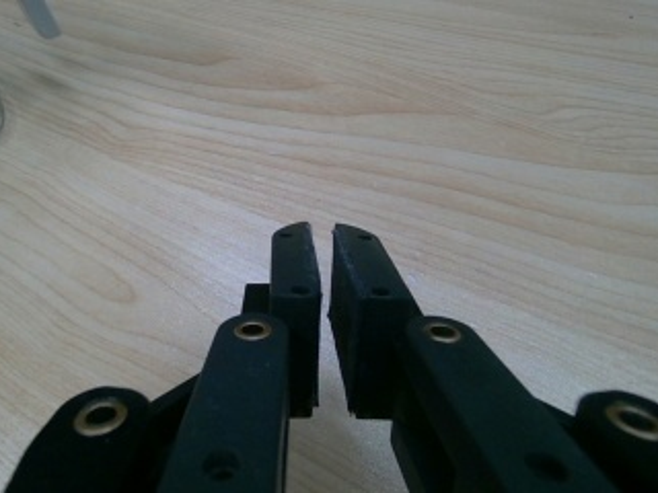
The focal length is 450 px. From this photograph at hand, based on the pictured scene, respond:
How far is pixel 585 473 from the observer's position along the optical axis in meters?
0.048

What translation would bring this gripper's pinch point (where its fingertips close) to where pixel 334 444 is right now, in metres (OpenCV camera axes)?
(0.004, 0.045, 0.004)

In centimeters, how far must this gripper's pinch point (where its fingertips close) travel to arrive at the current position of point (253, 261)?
4.4

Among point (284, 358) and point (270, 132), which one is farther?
point (270, 132)

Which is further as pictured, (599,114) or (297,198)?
(599,114)

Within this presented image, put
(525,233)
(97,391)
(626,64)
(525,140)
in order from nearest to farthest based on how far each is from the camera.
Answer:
1. (97,391)
2. (525,233)
3. (525,140)
4. (626,64)

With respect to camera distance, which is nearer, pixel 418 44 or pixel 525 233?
pixel 525 233

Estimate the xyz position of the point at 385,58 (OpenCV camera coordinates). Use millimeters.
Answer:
(28, -94, 226)

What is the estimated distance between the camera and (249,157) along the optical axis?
180 mm

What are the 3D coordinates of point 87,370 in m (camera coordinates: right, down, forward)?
(-0.071, 0.037, 0.125)

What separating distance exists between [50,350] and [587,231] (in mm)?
180

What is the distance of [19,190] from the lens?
16.7 cm

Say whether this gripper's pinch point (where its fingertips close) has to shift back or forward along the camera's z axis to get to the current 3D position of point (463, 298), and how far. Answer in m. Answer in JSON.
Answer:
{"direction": "forward", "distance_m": 0.032}

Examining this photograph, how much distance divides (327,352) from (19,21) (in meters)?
0.278

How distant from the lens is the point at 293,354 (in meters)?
0.078

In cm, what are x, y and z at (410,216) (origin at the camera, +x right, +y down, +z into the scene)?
(2.9, -1.1, 16.4)

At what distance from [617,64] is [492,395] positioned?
228 millimetres

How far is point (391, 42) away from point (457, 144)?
83 millimetres

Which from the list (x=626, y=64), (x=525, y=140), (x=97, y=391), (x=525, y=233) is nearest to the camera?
(x=97, y=391)

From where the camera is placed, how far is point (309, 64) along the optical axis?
222 mm

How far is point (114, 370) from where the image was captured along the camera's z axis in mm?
125

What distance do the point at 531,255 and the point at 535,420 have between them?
0.361ft

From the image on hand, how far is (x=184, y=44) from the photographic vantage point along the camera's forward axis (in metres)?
0.233

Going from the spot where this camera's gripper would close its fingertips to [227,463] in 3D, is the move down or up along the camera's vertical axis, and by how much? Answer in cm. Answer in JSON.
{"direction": "down", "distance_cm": 1.7}

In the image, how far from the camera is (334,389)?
0.406 ft

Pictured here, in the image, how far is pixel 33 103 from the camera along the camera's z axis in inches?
7.90

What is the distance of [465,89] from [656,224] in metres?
0.094
